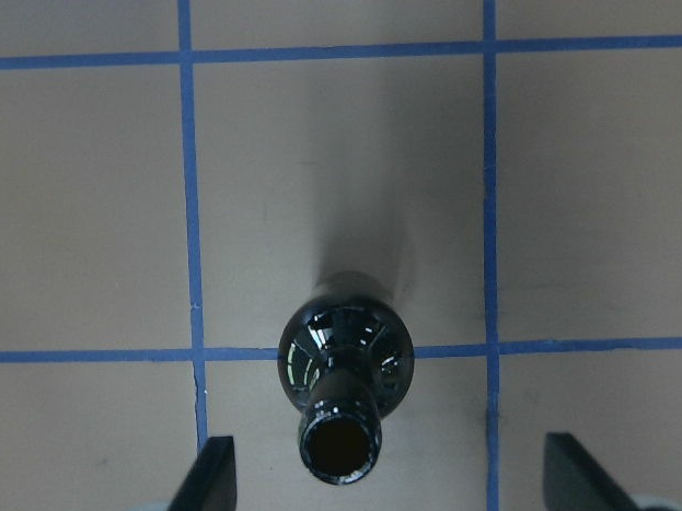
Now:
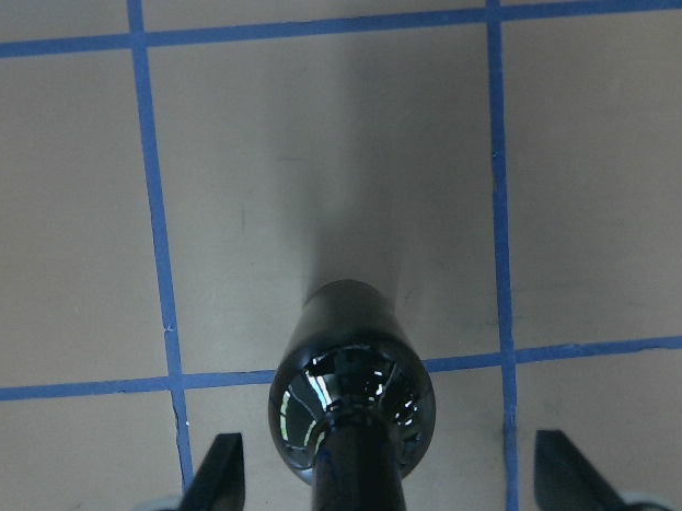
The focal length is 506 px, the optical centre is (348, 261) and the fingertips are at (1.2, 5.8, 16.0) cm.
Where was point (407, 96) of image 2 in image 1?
[411, 114]
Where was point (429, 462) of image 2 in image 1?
[418, 440]
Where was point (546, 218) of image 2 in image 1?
[531, 225]
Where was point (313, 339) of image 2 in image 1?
[316, 301]
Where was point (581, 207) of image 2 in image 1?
[563, 217]
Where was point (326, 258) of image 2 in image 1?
[335, 251]
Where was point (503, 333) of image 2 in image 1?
[488, 326]
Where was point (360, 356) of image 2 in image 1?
[355, 315]
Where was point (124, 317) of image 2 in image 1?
[157, 294]
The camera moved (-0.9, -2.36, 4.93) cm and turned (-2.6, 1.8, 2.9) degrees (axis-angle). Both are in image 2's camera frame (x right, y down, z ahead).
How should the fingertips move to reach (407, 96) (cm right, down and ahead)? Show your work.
In image 1: (411, 114)
Lens distortion: small
With the camera's turn undone = (411, 114) rotated by (2.6, -1.8, -2.9) degrees = (388, 87)
Parallax in x = 388 − 407 = -19 px
Pixels from centre = 388 − 348 = 40 px
Depth = (focal length × move right − pixels from centre × move ahead) / parallax = (506 × (-0.9) − 40 × 4.93) / (-19) = (-455.4 − 197.2) / (-19) = -652.6 / (-19) = 34.3 cm
Right of the camera = (x − centre x) × depth / focal length = (407 − 348) × 34.3 / 506 = 4.0 cm
Down from the camera = (y − centre y) × depth / focal length = (96 − 261) × 34.3 / 506 = -11.2 cm
From the fingertips = (right, down, depth) − fingertips = (4.0, -11.2, 34.3) − (1.2, 5.8, 16.0) = (2.8, -17.0, 18.3) cm
Between the fingers? no
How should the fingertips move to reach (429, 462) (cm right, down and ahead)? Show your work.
In image 1: (418, 440)
Lens distortion: small
With the camera's turn undone = (418, 440) rotated by (2.6, -1.8, -2.9) degrees = (409, 411)
Parallax in y = 411 − 462 = -51 px
Pixels from centre = 411 − 261 = 150 px
Depth = (focal length × move down − pixels from centre × move ahead) / parallax = (506 × (-2.36) − 150 × 4.93) / (-51) = (-1194.16 − 739.5) / (-51) = -1933.66 / (-51) = 37.9 cm
Right of the camera = (x − centre x) × depth / focal length = (429 − 348) × 37.9 / 506 = 6.1 cm
Down from the camera = (y − centre y) × depth / focal length = (462 − 261) × 37.9 / 506 = 15.1 cm
From the fingertips = (right, down, depth) − fingertips = (6.1, 15.1, 37.9) − (1.2, 5.8, 16.0) = (4.9, 9.3, 21.9) cm
Between the fingers? no
